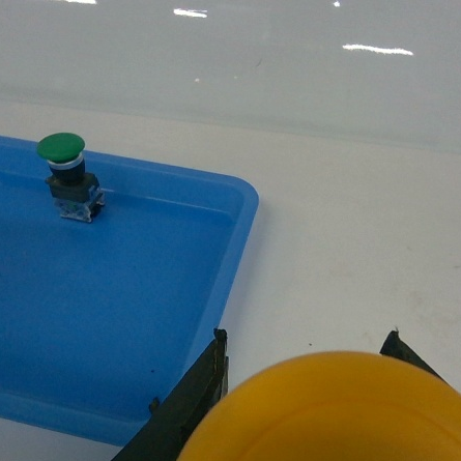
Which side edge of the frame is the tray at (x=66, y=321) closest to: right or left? Left
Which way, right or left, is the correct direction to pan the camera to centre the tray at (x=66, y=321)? Left
